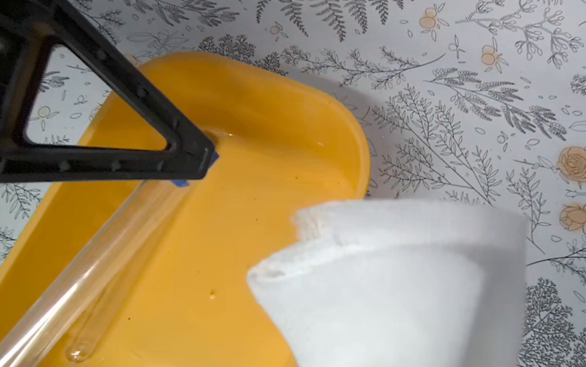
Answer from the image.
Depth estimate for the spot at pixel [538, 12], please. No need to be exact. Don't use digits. Thirty-two centimetres.
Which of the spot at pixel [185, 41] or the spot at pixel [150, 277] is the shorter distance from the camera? The spot at pixel [150, 277].
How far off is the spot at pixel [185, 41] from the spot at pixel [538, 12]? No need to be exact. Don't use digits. Twenty-nine centimetres.
